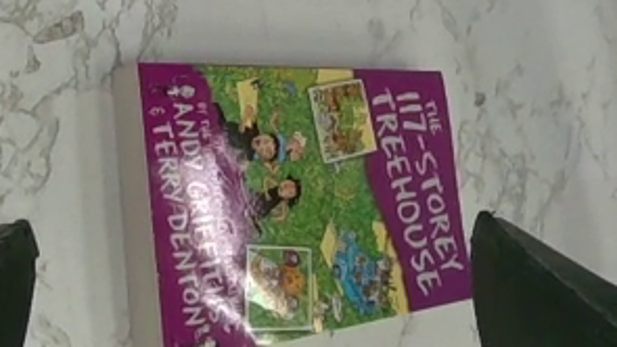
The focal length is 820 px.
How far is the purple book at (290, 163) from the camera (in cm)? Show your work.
Physical size ≈ 12.7 cm
Edges: (283, 67), (303, 334)
Size in pixels = sqrt((303 - 283)^2 + (334 - 67)^2) = 268 px
Depth = focal length * physical size / size in pixels = 820 * 12.7 / 268 = 38.9 cm
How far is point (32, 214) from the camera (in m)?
0.34
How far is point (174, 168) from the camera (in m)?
0.35
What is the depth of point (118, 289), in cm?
35.8
